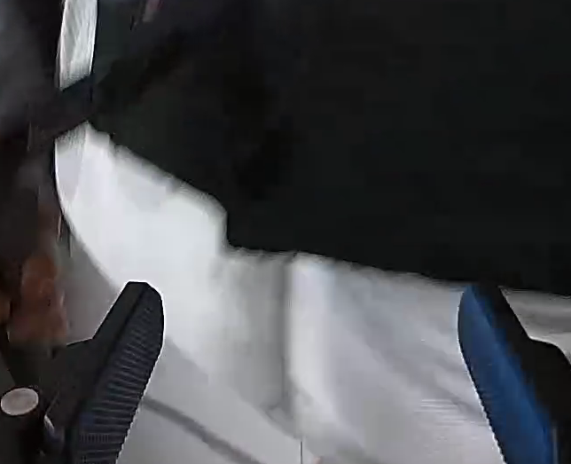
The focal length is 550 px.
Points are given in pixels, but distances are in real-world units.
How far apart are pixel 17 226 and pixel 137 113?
23.2 cm

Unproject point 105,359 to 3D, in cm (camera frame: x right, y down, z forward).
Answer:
(-3.2, 2.4, 9.3)

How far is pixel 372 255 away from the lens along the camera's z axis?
23.7 cm

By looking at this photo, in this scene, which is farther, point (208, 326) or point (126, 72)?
point (208, 326)

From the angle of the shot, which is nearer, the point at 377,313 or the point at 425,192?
the point at 425,192

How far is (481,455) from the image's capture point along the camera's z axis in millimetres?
194

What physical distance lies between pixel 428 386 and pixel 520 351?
0.134m

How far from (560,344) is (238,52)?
247 millimetres

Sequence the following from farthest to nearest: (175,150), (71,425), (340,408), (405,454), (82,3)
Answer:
(82,3) → (175,150) → (340,408) → (405,454) → (71,425)

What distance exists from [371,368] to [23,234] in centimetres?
17.0

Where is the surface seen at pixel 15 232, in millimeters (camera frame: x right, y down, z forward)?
(-116, 4, 214)

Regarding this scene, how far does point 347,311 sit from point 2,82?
0.784m

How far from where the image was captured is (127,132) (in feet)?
1.465

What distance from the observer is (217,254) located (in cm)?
38.0

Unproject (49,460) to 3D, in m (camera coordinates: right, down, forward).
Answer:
(-0.035, 0.035, 0.072)

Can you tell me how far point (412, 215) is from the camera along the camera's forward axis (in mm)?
218

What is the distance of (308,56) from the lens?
267 millimetres

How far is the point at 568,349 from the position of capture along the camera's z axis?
15.5cm

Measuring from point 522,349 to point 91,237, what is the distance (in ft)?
2.201

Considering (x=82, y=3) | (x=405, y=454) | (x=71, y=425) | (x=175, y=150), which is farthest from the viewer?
(x=82, y=3)

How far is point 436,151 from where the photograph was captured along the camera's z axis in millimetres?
206

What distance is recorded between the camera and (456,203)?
0.198 m

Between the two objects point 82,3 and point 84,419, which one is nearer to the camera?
point 84,419
